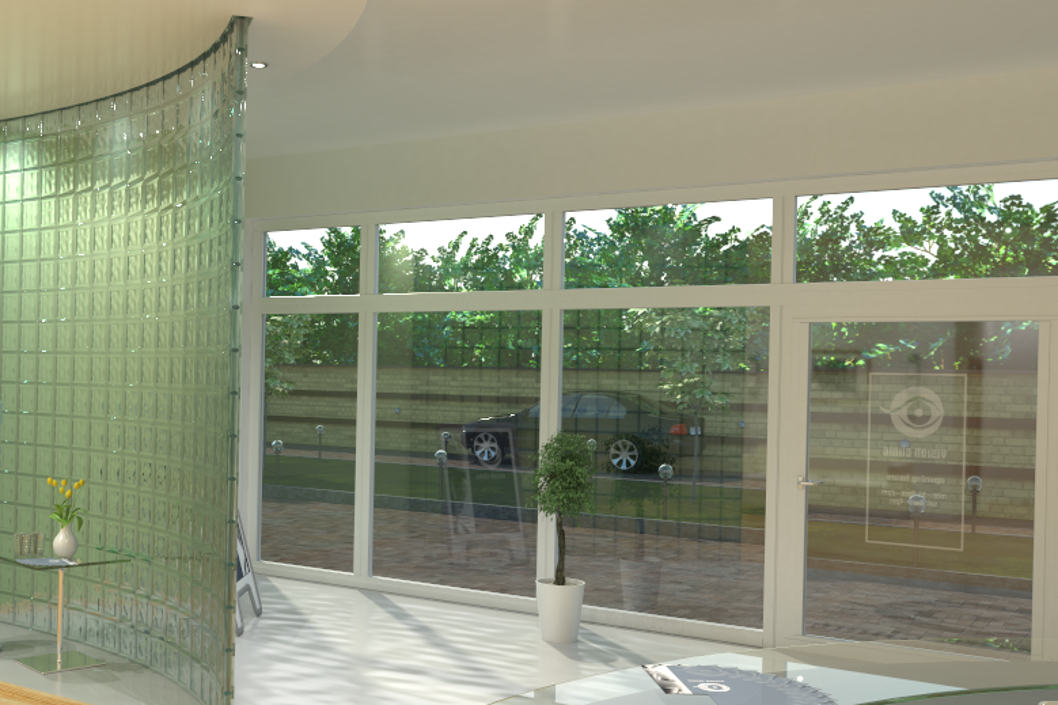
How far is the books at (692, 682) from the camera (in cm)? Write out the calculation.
Edges: (650, 676), (744, 679)
Actual size ≈ 17.6 cm
Size in pixels = √((744 - 650)² + (679 - 676)²) = 94 px
Focal length ≈ 1200 px
Depth = focal length · actual size / size in pixels = 1200 · 17.6 / 94 = 224.7 cm
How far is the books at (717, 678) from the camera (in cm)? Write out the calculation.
Edges: (671, 670), (755, 671)
Actual size ≈ 15.8 cm
Size in pixels = √((755 - 671)² + (671 - 670)²) = 84 px
Depth = focal length · actual size / size in pixels = 1200 · 15.8 / 84 = 225.7 cm
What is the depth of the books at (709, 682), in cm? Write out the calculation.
Edges: (651, 675), (750, 678)
Actual size ≈ 18.7 cm
Size in pixels = √((750 - 651)² + (678 - 675)²) = 99 px
Depth = focal length · actual size / size in pixels = 1200 · 18.7 / 99 = 226.7 cm
